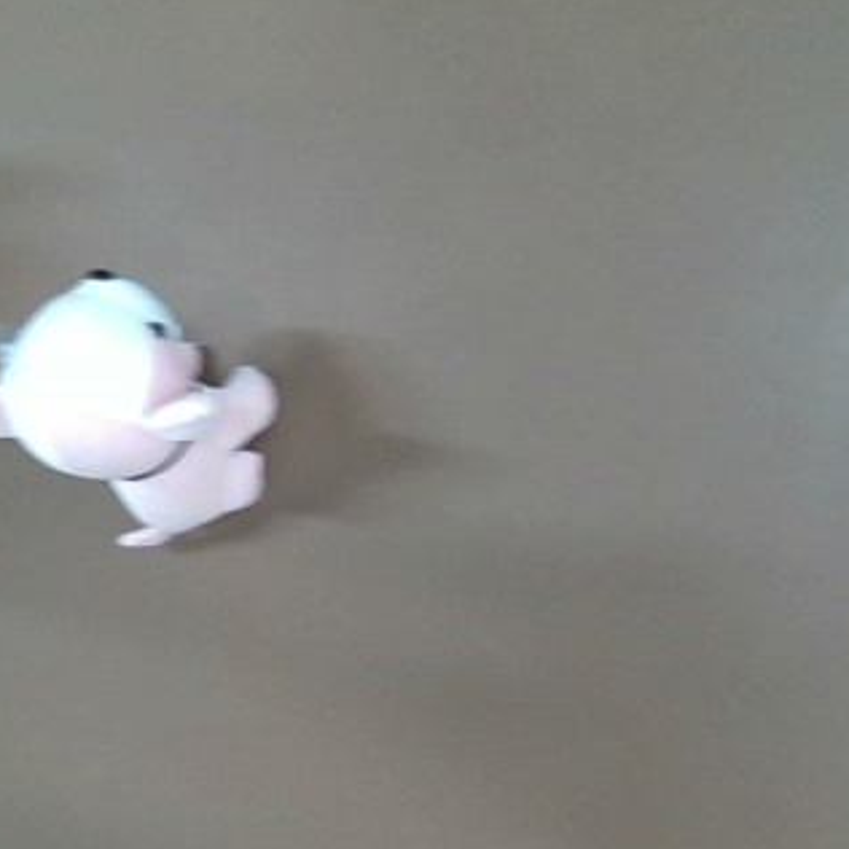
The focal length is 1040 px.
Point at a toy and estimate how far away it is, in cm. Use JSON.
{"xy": [98, 393], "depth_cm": 55.2}
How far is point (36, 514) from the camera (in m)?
0.767
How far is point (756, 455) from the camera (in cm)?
59.6
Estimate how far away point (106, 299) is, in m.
0.567
